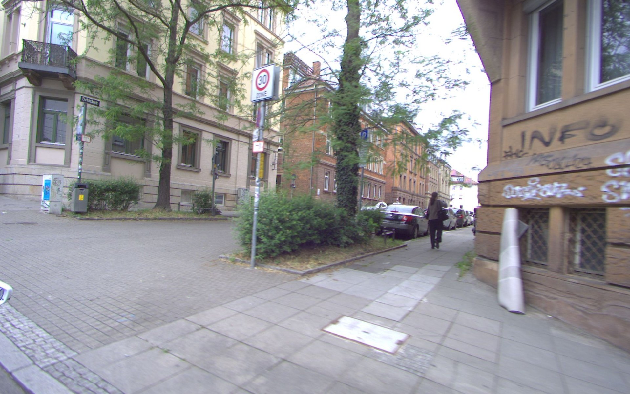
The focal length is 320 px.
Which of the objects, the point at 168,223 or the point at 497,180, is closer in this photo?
the point at 497,180

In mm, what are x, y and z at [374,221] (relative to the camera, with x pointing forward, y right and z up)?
(9810, 1775, -451)

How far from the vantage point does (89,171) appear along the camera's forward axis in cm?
1363

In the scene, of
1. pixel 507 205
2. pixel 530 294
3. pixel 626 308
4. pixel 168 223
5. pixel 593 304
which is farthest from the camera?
pixel 168 223

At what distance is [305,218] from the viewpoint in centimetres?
632

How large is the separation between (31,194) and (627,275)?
57.3 feet

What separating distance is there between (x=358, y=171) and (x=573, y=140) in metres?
5.09

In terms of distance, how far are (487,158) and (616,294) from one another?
2.80 meters

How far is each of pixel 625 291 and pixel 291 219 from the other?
4.63 metres

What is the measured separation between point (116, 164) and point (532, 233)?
15.8 meters

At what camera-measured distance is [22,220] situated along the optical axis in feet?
28.6

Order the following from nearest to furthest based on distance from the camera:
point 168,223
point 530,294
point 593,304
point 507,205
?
point 593,304
point 530,294
point 507,205
point 168,223

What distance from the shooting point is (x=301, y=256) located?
21.5ft

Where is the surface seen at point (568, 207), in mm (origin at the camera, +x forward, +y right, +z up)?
(4463, 3478, -18)

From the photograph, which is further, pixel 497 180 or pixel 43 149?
pixel 43 149

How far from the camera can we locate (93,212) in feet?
34.8

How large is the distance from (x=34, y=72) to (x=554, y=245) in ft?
56.0

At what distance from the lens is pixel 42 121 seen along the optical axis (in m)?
12.8

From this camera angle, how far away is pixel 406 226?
12.8m

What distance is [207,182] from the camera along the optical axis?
18937 mm

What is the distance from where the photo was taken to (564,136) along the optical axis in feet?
14.9

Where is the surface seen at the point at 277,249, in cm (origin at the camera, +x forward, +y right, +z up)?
(590, -71, -77)

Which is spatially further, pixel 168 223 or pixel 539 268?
pixel 168 223
